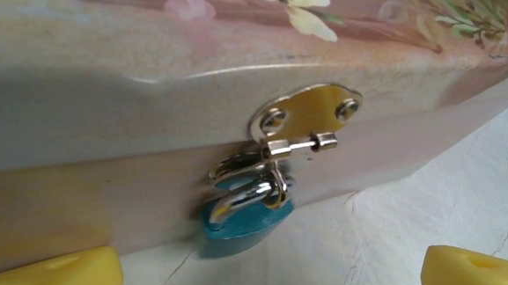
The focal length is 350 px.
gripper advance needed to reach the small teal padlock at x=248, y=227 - 0.8 cm.
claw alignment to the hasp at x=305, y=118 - 0.6 cm to the right, 4.6 cm up.
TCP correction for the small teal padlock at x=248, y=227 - 0.6 cm to the left, 0.6 cm up.
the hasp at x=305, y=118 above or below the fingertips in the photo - Above.
